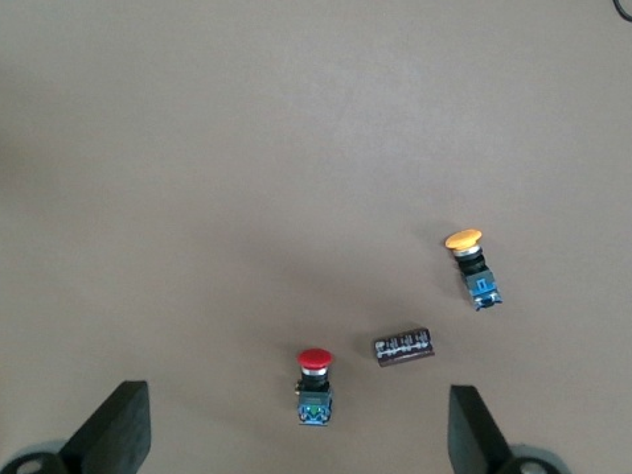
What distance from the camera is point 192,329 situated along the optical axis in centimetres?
60.8

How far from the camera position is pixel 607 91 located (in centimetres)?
51.7

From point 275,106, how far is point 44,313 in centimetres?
37.3

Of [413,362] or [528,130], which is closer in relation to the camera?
[528,130]

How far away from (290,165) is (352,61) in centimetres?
13.2

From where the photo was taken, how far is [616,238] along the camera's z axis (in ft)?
1.75

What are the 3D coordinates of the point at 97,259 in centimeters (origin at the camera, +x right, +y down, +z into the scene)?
(-25.6, 2.6, 61.2)

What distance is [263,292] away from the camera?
592 mm

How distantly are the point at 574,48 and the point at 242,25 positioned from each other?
357 millimetres

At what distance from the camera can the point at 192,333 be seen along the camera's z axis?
0.61 m

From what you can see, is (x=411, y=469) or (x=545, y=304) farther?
(x=411, y=469)

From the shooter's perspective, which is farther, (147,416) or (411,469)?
(411,469)

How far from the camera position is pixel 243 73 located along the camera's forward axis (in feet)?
1.84

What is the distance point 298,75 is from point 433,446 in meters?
0.45

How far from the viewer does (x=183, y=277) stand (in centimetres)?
60.2

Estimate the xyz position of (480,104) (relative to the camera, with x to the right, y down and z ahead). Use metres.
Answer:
(0.177, -0.142, 0.535)

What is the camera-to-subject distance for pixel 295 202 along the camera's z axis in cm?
57.4

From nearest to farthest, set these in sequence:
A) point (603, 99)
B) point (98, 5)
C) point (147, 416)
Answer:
point (147, 416) < point (603, 99) < point (98, 5)

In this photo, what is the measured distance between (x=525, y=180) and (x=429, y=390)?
0.26m

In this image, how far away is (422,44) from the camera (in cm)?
53.4

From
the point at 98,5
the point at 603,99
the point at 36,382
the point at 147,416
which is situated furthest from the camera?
the point at 36,382

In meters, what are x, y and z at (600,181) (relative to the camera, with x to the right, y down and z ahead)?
(0.305, -0.059, 0.530)

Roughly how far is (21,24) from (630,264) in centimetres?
73.3
